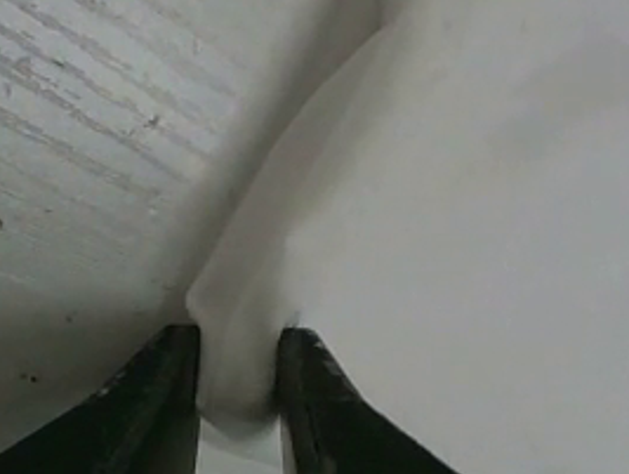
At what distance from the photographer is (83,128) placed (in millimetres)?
132

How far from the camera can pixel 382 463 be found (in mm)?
89

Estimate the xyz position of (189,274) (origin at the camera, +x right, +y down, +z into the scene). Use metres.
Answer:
(-0.021, 0.006, 0.151)

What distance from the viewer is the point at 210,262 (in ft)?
0.504

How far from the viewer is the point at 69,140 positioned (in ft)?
0.428

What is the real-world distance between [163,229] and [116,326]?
17mm

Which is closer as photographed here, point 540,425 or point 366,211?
point 366,211

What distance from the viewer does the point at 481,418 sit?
219mm

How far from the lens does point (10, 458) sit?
0.294 ft

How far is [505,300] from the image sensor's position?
21.6cm

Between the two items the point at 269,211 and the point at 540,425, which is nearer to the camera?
the point at 269,211

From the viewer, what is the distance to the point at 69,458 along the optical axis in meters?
0.089

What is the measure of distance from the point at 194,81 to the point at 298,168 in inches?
1.05

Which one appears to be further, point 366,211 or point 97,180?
point 366,211

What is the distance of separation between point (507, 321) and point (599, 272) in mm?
39

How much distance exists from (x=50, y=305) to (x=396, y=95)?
7.5 cm

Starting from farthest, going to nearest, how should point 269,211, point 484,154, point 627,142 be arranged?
point 627,142
point 484,154
point 269,211

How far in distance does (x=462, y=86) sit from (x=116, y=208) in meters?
0.080

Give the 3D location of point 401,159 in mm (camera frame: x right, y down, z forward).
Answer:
(16, -15, 177)

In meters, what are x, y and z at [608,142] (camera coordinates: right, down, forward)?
(0.072, -0.023, 0.230)

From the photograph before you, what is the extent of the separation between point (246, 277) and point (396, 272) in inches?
1.57

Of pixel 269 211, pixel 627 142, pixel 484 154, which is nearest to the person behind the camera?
pixel 269 211

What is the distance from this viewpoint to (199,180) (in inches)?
5.83
